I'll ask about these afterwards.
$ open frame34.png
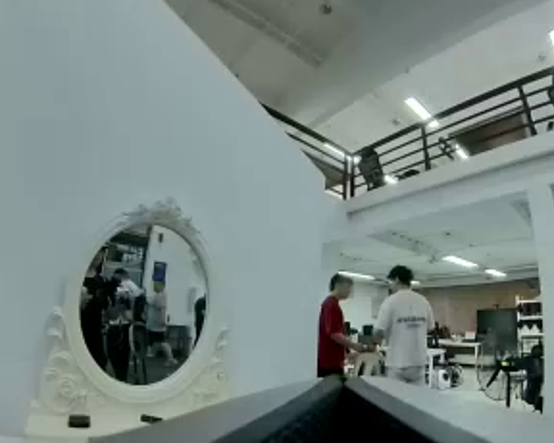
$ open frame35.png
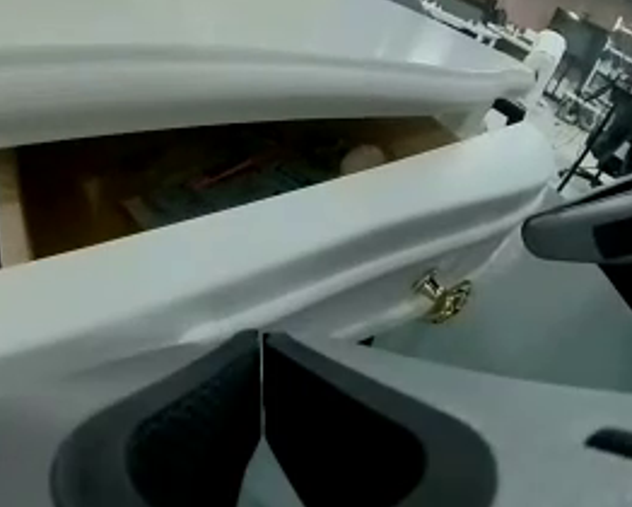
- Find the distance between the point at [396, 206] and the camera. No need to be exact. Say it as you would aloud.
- Fifteen centimetres
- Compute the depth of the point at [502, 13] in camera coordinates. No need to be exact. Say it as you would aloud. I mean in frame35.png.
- Four hundred forty-five centimetres
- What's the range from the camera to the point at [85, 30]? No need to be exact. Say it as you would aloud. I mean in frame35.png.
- Eight centimetres
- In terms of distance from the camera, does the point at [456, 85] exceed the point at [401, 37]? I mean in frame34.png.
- Yes
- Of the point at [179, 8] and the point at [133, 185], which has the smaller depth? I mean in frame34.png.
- The point at [133, 185]
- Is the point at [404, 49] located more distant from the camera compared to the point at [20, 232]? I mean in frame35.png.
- Yes
